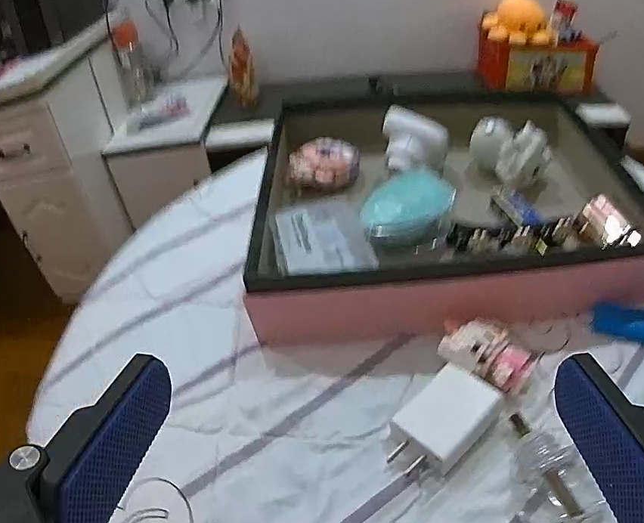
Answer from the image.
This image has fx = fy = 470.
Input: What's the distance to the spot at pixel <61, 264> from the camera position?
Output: 123.3cm
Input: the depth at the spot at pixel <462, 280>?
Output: 25.5cm
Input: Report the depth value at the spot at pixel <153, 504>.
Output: 21.7cm
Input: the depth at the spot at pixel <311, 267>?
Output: 29.1cm
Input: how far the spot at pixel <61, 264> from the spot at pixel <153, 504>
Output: 122.8cm
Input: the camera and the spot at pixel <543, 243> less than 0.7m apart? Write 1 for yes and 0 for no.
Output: 1
